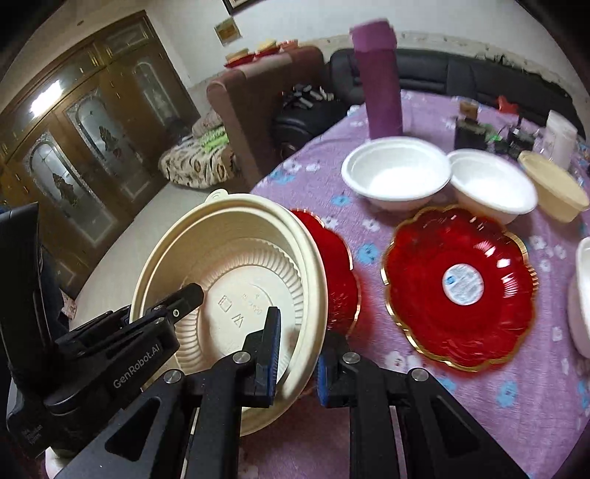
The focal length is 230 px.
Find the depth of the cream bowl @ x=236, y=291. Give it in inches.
approximately 7 in
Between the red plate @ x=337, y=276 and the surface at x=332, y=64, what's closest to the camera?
the red plate @ x=337, y=276
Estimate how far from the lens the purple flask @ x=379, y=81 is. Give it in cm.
approximately 25 cm
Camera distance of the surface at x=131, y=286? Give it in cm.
approximately 157 cm
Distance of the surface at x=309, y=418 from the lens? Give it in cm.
approximately 15 cm
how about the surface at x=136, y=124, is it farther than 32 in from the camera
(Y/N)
Y
